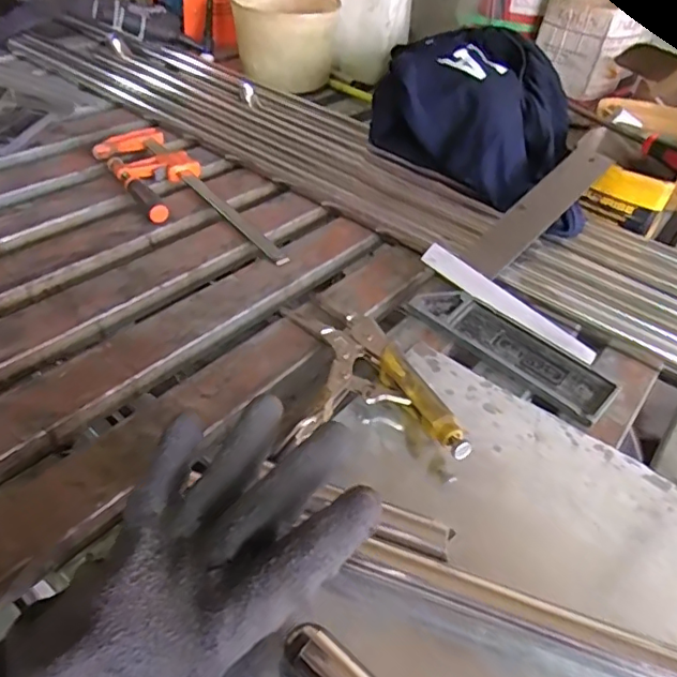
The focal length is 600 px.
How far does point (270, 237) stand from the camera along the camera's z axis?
24.81 inches

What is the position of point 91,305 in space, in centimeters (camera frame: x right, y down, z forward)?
(-20.3, -2.7, 49.6)

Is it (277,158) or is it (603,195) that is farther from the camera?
(277,158)

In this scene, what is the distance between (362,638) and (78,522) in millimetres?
177

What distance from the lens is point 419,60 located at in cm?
66.9

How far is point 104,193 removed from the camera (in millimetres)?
646

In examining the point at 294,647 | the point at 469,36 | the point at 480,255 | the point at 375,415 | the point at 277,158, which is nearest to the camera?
the point at 294,647

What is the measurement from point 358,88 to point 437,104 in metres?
0.31

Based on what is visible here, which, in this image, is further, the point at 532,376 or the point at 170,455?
the point at 532,376

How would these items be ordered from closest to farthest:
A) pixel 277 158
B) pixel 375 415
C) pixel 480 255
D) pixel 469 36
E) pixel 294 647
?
1. pixel 294 647
2. pixel 375 415
3. pixel 480 255
4. pixel 469 36
5. pixel 277 158

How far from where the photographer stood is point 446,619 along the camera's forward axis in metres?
0.33

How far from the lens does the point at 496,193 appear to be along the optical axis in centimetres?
64.6

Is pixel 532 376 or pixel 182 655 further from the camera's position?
pixel 532 376

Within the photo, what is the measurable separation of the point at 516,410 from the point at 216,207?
379 millimetres

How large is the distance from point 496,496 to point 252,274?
0.29 metres

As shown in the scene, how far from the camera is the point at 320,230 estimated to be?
2.095ft

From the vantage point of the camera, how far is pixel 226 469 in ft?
0.95

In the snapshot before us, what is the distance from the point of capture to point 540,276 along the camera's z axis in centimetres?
58.3

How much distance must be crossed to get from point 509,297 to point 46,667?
1.460 feet

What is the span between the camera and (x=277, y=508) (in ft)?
0.89

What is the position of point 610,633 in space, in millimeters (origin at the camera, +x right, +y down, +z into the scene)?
(143, 155, 319)

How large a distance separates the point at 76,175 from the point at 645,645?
666 mm

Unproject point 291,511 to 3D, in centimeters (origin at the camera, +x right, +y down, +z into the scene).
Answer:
(-2.1, 7.9, 27.5)
